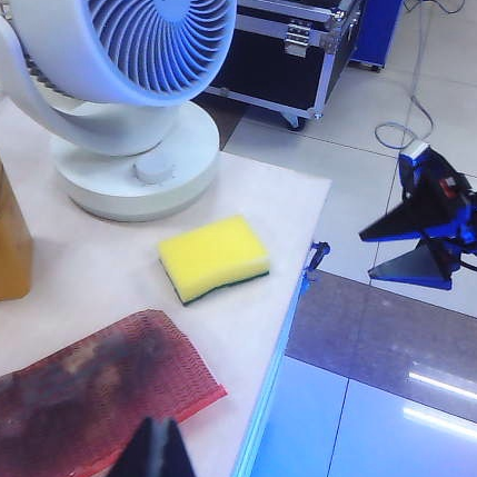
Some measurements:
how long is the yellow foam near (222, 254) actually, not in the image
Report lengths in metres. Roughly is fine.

About 0.10 metres.

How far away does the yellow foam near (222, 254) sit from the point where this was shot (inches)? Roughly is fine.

The camera is 21 inches from the yellow foam near (222, 254).

